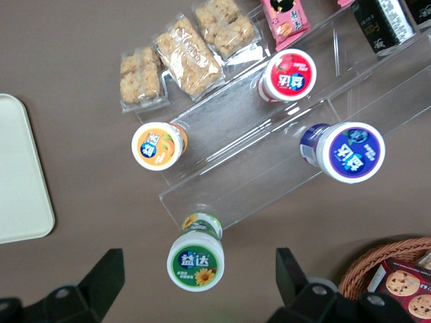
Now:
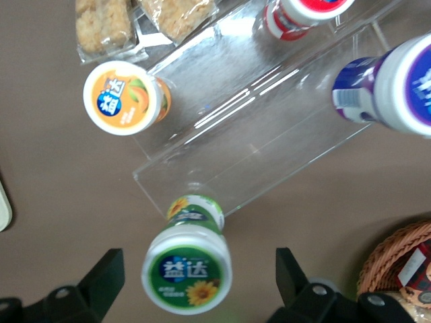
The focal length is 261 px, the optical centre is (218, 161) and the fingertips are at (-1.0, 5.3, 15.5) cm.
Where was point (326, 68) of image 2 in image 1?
[297, 127]
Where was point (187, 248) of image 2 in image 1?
[196, 246]
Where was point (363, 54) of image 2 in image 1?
[322, 120]
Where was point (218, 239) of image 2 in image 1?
[217, 242]
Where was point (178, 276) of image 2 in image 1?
[190, 265]
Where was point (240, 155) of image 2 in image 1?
[236, 186]
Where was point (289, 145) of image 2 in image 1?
[270, 179]
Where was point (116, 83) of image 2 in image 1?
[154, 136]
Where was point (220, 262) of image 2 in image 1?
[217, 257]
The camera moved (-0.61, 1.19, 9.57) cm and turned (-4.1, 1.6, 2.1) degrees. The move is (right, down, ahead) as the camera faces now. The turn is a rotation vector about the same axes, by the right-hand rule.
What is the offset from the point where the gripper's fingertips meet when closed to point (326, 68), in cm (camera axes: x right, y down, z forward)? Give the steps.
Same point in image 1: (297, 127)
Lens distortion: small
Without the rotation = (297, 127) rotated by (4.1, -1.6, -2.1) degrees = (288, 105)
Shift in x = 288 − 326 = -38 px
Pixels from centre = 288 − 218 = 70 px
Depth = (focal length × move right − pixels from centre × move ahead) / shift = (261 × (-0.61) − 70 × 9.57) / (-38) = (-159.21 − 669.9) / (-38) = -829.11 / (-38) = 21.8 cm
Right of the camera ≈ 9.2 cm
Down from the camera ≈ -7.9 cm
Offset = (right, down, depth) − fingertips = (9.2, -7.9, 21.8) − (-1.0, 5.3, 15.5) = (10.2, -13.2, 6.3) cm
Would closing now pinch that exact spot? no
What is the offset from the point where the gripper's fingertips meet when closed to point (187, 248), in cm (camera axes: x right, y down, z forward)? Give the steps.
Same point in image 1: (196, 246)
Lens distortion: small
Without the rotation = (196, 246) rotated by (4.1, -1.6, -2.1) degrees = (192, 227)
Shift in y = 227 − 248 = -21 px
Pixels from centre = 227 − 161 = 66 px
Depth = (focal length × move down − pixels from centre × move ahead) / shift = (261 × 1.19 − 66 × 9.57) / (-21) = (310.59 − 631.62) / (-21) = -321.03 / (-21) = 15.3 cm
Right of the camera = (x − centre x) × depth / focal length = (187 − 218) × 15.3 / 261 = -1.8 cm
Down from the camera = (y − centre y) × depth / focal length = (248 − 161) × 15.3 / 261 = 5.1 cm
Offset = (right, down, depth) − fingertips = (-1.8, 5.1, 15.3) − (-1.0, 5.3, 15.5) = (-0.8, -0.2, -0.2) cm
Would closing now pinch that exact spot? yes
